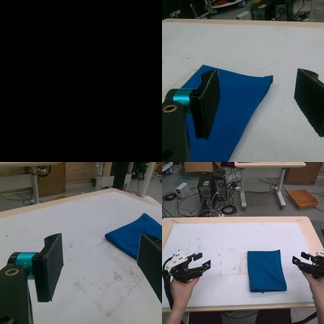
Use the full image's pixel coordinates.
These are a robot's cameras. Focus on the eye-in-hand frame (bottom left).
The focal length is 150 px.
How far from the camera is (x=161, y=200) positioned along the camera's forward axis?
8.506 ft

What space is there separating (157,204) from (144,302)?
48.8cm

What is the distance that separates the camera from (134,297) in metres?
0.231

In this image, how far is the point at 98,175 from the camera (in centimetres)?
215.3

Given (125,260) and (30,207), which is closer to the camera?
(125,260)

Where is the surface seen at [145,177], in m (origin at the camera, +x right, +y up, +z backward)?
(0.942, 0.961, -2.086)

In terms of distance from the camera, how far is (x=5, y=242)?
12.76 inches

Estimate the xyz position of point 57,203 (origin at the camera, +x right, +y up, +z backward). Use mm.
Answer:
(-80, 136, -510)

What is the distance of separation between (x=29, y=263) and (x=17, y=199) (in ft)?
7.940

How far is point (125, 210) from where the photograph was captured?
0.505 meters

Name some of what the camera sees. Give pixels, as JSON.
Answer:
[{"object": "blue cloth", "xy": [161, 240]}]

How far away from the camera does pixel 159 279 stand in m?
0.080

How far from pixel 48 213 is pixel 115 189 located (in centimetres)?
40.6

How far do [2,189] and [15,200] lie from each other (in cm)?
53.6

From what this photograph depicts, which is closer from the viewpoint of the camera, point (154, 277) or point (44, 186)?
point (154, 277)

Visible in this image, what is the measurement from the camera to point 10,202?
210.5 cm

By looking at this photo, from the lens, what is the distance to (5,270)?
0.234 ft

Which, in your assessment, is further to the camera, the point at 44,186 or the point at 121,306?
the point at 44,186
